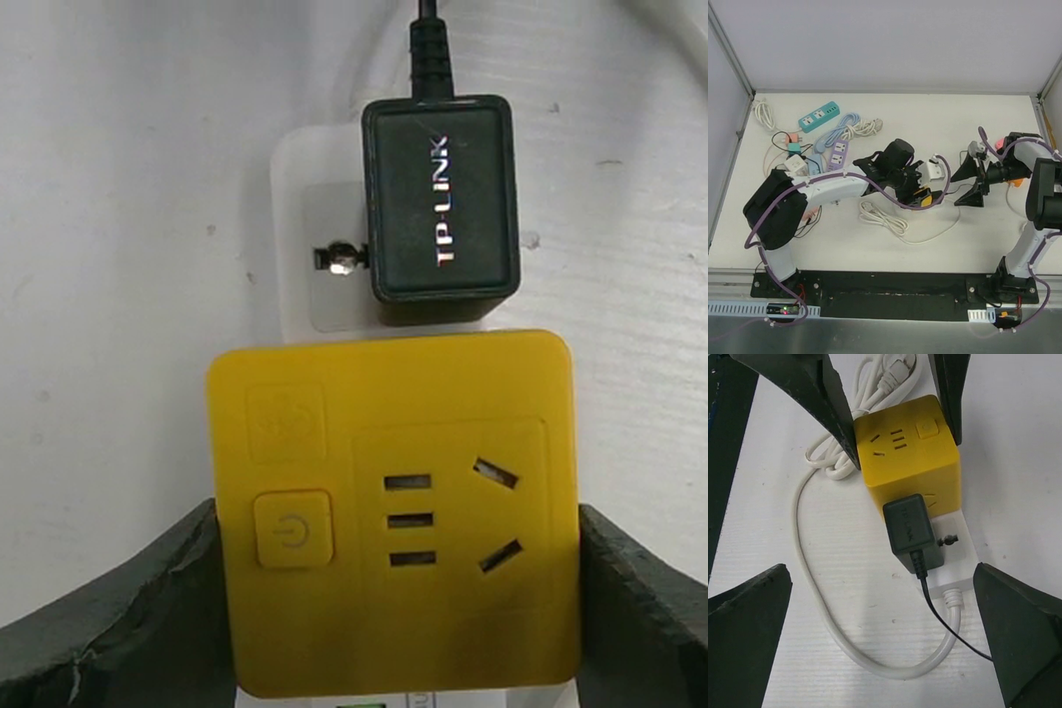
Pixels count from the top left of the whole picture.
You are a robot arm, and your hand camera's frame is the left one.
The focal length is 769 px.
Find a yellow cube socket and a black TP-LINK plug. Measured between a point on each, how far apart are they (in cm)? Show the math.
Yellow cube socket: at (395, 508), depth ≈ 12.2 cm
Black TP-LINK plug: at (440, 211), depth ≈ 13.1 cm
Gap across the image ≈ 5.0 cm
Depth gap = 13.1 - 12.2 = 0.9 cm
Total distance = sqrt(gap across the image^2 + depth gap^2) = sqrt(5.0^2 + 0.9^2) = 5.1 cm
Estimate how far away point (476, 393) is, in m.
0.121
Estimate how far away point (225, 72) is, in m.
0.213
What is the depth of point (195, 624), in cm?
10.5
